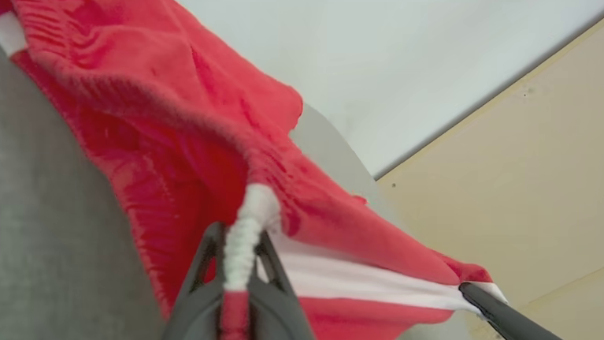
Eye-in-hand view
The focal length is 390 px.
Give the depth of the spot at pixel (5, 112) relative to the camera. 5.1 inches
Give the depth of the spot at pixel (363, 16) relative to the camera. 29.7 inches
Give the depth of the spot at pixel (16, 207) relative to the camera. 4.3 inches
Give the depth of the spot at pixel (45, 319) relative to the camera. 4.0 inches
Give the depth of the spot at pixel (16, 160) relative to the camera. 4.7 inches
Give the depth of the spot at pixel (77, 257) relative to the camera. 4.7 inches
